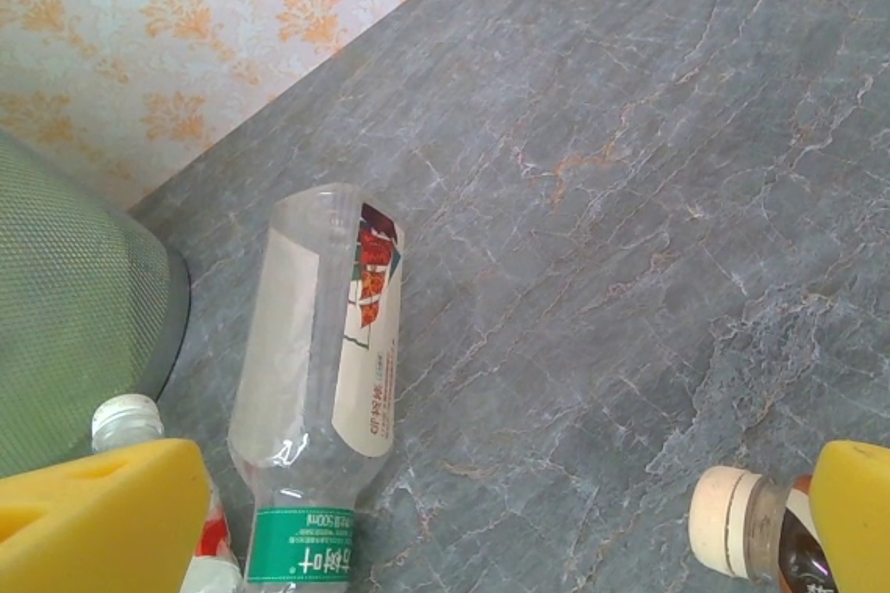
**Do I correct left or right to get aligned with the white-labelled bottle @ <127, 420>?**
Going by the photo, left.

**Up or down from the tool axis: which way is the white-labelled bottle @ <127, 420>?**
Move the gripper down.

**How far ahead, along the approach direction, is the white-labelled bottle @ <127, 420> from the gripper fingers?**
The white-labelled bottle @ <127, 420>: 0.180 m.

